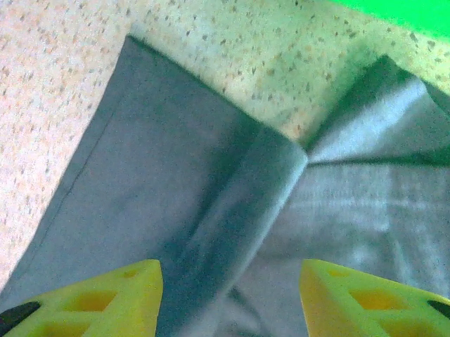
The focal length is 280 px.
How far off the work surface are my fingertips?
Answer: 6.9 centimeters
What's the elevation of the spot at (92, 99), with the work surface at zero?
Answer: 0.0 centimeters
